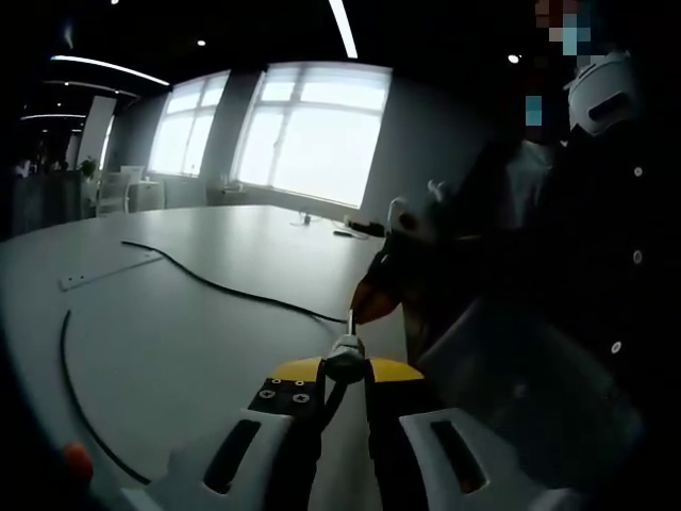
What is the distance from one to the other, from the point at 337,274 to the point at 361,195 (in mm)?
1891

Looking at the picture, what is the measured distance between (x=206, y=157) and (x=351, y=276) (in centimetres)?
326.5

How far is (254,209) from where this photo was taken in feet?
4.95

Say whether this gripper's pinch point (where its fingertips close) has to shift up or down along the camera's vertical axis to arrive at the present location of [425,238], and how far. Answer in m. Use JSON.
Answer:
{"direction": "up", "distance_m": 0.081}

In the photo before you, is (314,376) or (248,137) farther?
(248,137)

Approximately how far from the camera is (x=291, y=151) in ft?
8.06

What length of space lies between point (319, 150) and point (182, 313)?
8.133 ft

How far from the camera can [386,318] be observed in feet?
1.49

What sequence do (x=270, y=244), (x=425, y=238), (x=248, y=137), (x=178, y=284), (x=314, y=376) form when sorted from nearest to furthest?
(x=314, y=376) → (x=425, y=238) → (x=178, y=284) → (x=270, y=244) → (x=248, y=137)

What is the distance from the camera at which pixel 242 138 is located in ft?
8.28

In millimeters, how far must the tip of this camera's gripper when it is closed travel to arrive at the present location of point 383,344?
267

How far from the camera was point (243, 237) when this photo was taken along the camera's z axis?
2.500 feet

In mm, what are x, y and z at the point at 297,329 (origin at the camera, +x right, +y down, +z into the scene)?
(-76, 114, 343)

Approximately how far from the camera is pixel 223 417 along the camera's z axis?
0.507 feet

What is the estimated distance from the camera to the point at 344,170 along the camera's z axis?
2.37 metres

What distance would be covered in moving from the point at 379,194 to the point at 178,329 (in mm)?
2253

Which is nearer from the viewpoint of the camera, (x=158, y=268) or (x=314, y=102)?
(x=158, y=268)

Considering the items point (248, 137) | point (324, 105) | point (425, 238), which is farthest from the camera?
point (248, 137)

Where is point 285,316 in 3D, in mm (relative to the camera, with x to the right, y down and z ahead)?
(-102, 101, 372)

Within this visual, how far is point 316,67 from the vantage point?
2129 millimetres

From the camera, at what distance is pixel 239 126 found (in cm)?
246.0

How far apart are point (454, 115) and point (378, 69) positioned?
1.07 m

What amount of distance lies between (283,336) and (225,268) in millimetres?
267

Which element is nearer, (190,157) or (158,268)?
(158,268)

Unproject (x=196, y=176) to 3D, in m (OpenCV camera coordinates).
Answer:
(-2.298, -1.268, 2.771)

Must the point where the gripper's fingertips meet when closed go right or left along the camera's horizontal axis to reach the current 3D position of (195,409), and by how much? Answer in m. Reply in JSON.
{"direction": "left", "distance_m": 0.151}

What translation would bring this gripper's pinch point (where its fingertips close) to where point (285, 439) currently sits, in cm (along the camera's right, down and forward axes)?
(-2.1, -0.4, -6.5)
